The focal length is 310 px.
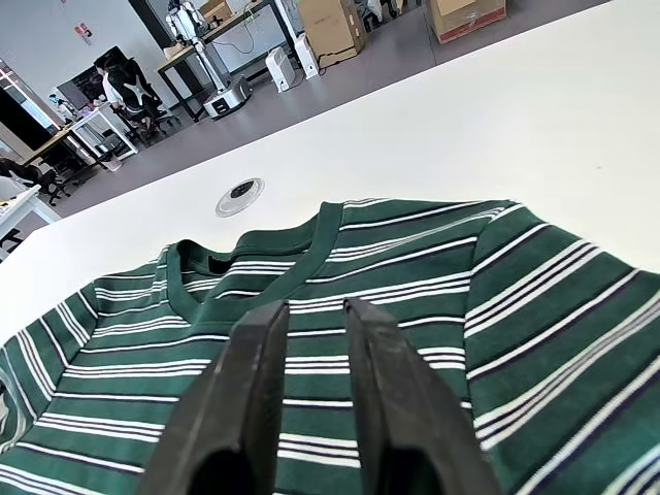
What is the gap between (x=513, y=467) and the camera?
0.369ft

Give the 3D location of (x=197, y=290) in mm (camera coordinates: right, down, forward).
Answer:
(-109, 17, 262)

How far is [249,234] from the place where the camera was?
0.27 m

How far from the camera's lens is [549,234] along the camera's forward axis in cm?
16.1

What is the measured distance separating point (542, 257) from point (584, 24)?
0.28 metres

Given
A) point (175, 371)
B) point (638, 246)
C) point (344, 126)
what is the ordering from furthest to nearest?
point (344, 126) > point (175, 371) > point (638, 246)

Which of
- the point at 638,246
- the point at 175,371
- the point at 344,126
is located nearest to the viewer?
the point at 638,246

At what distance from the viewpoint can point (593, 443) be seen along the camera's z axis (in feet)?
0.34

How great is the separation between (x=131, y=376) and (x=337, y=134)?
0.30m

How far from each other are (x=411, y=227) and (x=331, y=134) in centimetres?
20.2

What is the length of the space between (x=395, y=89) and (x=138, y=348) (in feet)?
1.21

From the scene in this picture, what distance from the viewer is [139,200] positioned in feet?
1.62

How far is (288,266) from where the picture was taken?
0.24m

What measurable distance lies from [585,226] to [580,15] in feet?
0.89

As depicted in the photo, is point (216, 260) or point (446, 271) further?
point (216, 260)

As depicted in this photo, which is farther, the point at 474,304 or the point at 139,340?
the point at 139,340

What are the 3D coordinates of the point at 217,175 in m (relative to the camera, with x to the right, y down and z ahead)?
(-0.150, -0.127, 0.423)

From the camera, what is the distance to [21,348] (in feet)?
0.98

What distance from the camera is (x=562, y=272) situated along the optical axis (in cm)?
14.8

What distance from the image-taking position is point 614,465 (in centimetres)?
9.9

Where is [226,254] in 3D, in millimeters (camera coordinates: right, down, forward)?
(-90, -14, 277)

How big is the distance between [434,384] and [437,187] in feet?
0.63

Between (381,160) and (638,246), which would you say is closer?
(638,246)
